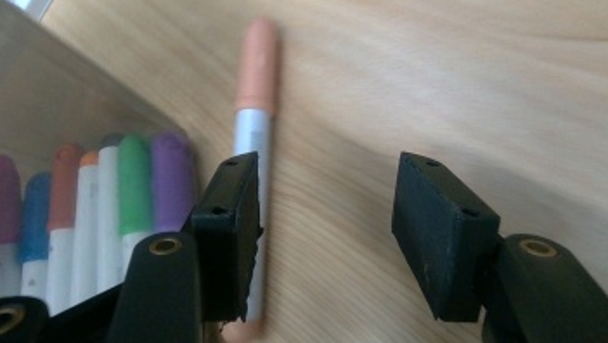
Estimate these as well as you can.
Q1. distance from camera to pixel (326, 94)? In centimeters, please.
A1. 15.9

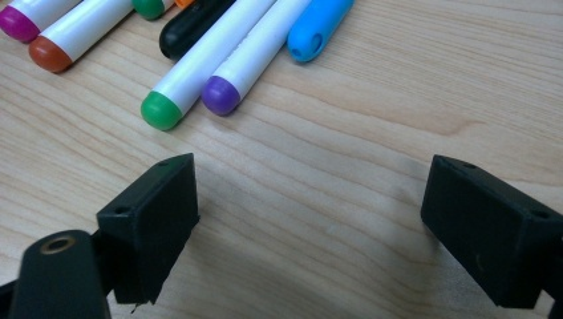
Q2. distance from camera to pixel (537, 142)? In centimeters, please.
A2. 11.6

